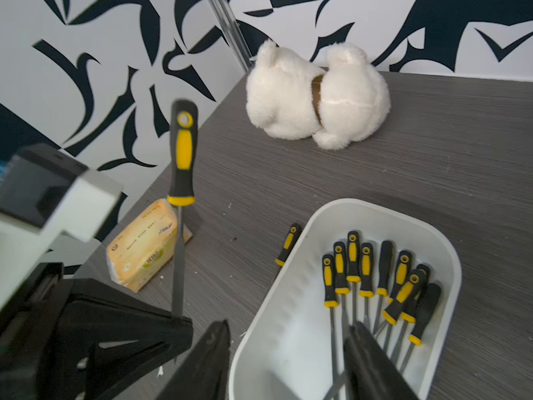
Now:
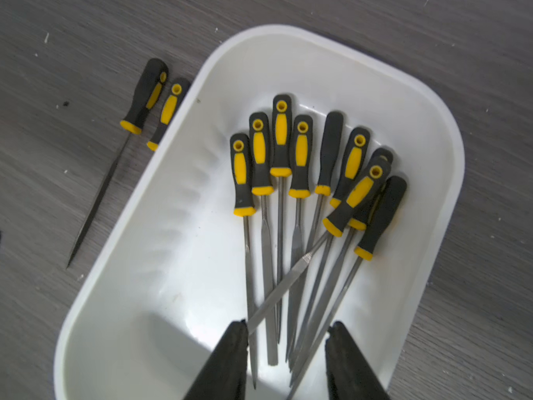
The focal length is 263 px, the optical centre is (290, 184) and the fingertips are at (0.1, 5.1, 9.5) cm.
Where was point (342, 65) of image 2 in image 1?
[385, 216]
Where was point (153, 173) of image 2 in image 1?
[281, 277]
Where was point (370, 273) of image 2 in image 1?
[420, 357]
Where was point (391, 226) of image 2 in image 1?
[432, 320]
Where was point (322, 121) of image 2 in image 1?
[379, 246]
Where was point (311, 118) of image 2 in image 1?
[371, 245]
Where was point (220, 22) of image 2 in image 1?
[317, 192]
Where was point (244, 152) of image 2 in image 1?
[330, 266]
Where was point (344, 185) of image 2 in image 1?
[396, 288]
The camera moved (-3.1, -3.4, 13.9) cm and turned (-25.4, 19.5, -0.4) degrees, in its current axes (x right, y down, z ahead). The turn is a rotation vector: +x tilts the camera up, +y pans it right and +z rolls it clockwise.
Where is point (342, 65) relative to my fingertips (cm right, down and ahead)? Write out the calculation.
Match in image 1: (385, 216)
Lens distortion: small
With the camera's turn undone = (385, 216) rotated by (25.4, -19.5, 0.4) degrees = (293, 97)
Parallax in x = 293 - 342 = -49 px
Pixels from centre = 293 - 290 = 3 px
Depth = (focal length × move right - pixels from centre × move ahead) / parallax = (263 × (-3.1) - 3 × 13.9) / (-49) = (-815.3 - 41.7) / (-49) = -857 / (-49) = 17.5 cm
Right of the camera ≈ 3.5 cm
Down from the camera ≈ -7.4 cm
Offset = (right, down, depth) - fingertips = (3.5, -7.4, 17.5) - (0.1, 5.1, 9.5) = (3.4, -12.5, 8.0) cm
Between the fingers? no
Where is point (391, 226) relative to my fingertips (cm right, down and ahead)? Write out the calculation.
Match in image 1: (432, 320)
Lens distortion: small
With the camera's turn undone = (432, 320) rotated by (25.4, -19.5, 0.4) degrees = (321, 186)
Parallax in x = 321 - 391 = -70 px
Pixels from centre = 321 - 290 = 31 px
Depth = (focal length × move right - pixels from centre × move ahead) / parallax = (263 × (-3.1) - 31 × 13.9) / (-70) = (-815.3 - 430.9) / (-70) = -1246.2 / (-70) = 17.8 cm
Right of the camera ≈ 6.9 cm
Down from the camera ≈ 2.7 cm
Offset = (right, down, depth) - fingertips = (6.9, 2.7, 17.8) - (0.1, 5.1, 9.5) = (6.8, -2.4, 8.3) cm
Between the fingers? no
